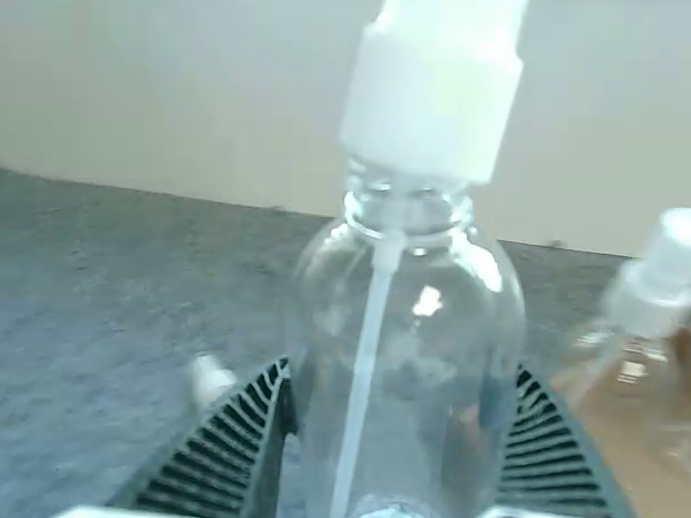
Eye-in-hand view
Tell me the distance from the viewpoint to the topped bottle at (405,321).
[1] 4.8cm
[2] 8.7cm
[3] 15.9cm
2

Say the depth of the surface at (521,120).
[1] 18.9cm
[2] 90.5cm
[3] 41.3cm
3

Can you see whether the surface at (217,17) or the surface at (73,144) is farther from the camera?
[1] the surface at (217,17)
[2] the surface at (73,144)
2

Of the surface at (13,407) and the surface at (216,138), which is a longer way from the camera?
[1] the surface at (13,407)
[2] the surface at (216,138)
2

need distance the topped bottle at (405,321) to the surface at (216,138)
[1] 23.4cm
[2] 48.2cm
[3] 99.0cm
2

nearer the camera? the surface at (442,369) or the surface at (542,87)
[1] the surface at (442,369)
[2] the surface at (542,87)
1

